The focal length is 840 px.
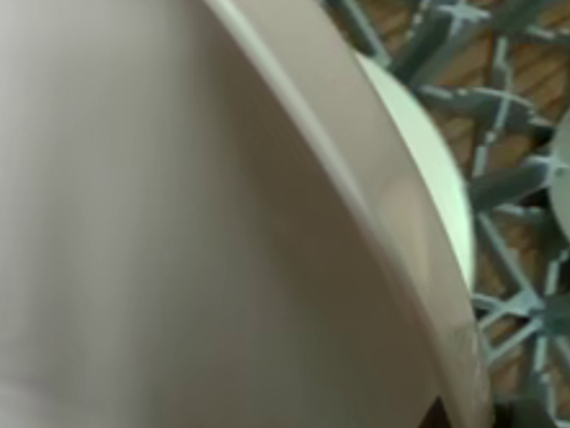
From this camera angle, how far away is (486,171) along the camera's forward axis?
328 millimetres

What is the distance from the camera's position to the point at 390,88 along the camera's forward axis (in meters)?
0.221

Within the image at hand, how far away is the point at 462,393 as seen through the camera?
7.8cm

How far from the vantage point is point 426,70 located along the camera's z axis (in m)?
0.316

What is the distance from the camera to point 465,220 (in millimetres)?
220
